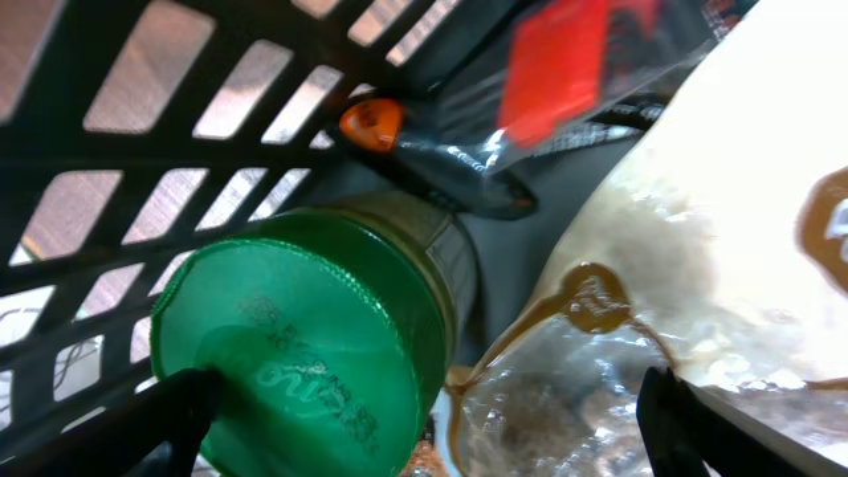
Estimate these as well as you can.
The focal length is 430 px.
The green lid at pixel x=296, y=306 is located 34 mm from the end effector's fingertips.
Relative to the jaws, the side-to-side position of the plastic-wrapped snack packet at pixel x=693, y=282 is 79 mm right.
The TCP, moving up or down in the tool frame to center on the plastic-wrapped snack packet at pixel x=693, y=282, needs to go 6 mm up.
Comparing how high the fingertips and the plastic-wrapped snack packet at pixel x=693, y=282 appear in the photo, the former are lower.
